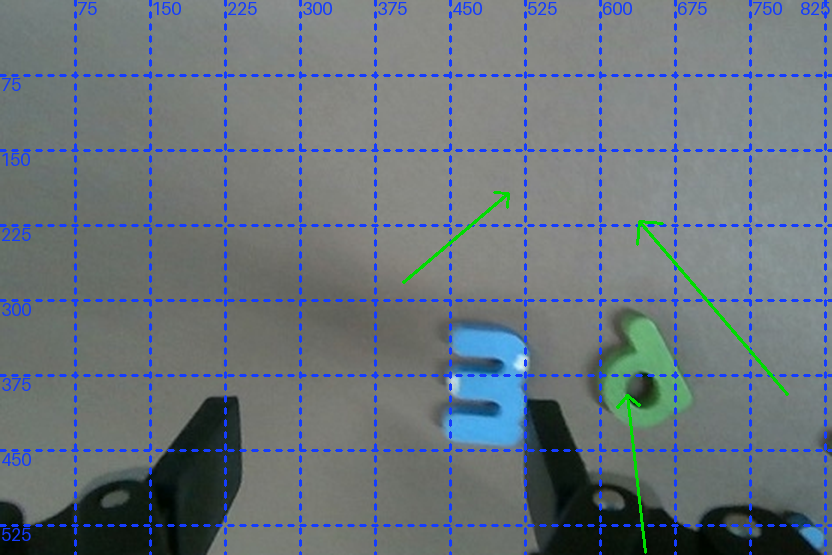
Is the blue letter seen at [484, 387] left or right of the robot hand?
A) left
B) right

B

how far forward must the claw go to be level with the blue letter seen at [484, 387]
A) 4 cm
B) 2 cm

A

